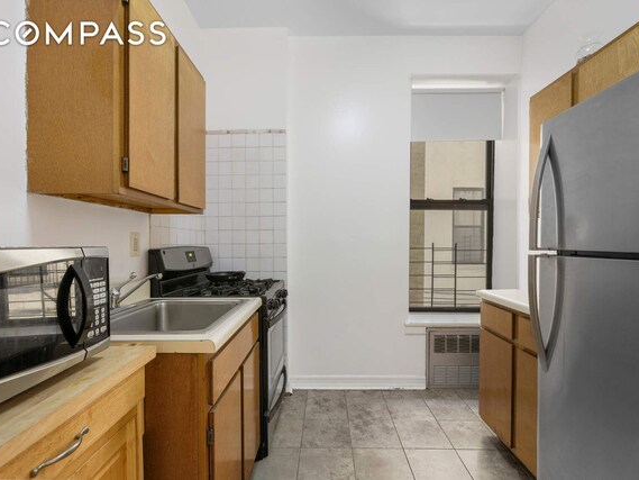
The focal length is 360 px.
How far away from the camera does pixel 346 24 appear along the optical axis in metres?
2.73

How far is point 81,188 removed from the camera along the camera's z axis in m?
1.19

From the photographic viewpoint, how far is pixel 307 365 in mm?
2963

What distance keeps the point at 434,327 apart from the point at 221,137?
2290mm

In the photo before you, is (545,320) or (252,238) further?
(252,238)

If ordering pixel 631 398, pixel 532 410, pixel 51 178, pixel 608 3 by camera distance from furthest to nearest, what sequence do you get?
pixel 608 3, pixel 532 410, pixel 51 178, pixel 631 398

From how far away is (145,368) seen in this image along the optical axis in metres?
1.16

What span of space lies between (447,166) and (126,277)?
2.74m

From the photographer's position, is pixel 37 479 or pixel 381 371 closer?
pixel 37 479

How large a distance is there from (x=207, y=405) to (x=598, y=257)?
4.18 feet

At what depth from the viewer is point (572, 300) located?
110 cm

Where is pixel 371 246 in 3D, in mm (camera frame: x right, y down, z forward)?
(425, 56, 2936)

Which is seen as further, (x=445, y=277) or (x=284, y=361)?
(x=445, y=277)

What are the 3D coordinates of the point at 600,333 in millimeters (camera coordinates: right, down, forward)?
(779, 259, 985)

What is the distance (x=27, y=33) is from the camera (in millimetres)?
1200

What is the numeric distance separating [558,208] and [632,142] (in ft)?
1.02

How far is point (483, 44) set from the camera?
9.54ft

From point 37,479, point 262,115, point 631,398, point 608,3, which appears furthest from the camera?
point 262,115

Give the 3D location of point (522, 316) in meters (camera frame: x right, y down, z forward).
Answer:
(1.00, 0.38, 1.75)

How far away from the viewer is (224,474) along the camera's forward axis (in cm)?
132

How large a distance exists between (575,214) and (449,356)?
2.12 metres

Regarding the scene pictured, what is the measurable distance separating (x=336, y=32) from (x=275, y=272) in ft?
6.41

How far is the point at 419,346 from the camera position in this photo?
295cm
